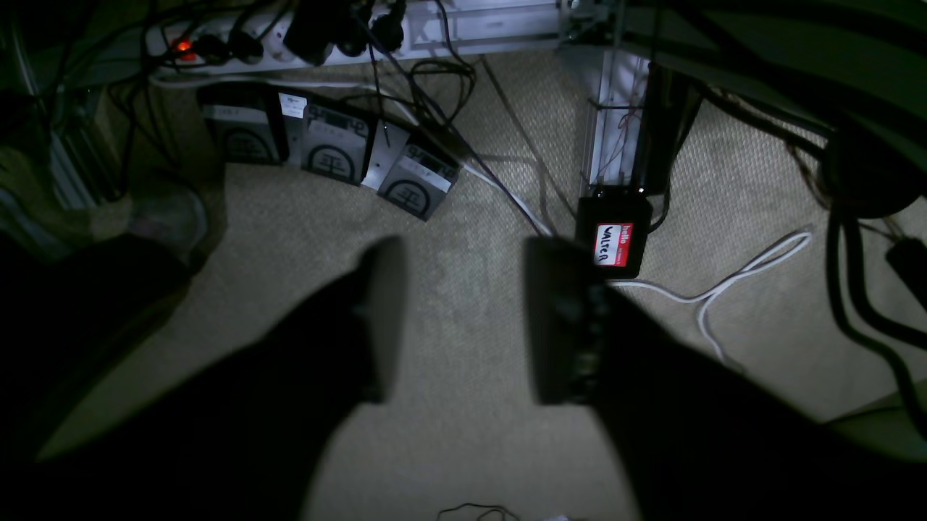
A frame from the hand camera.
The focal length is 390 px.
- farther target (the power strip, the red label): The red label.
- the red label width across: 53 millimetres.
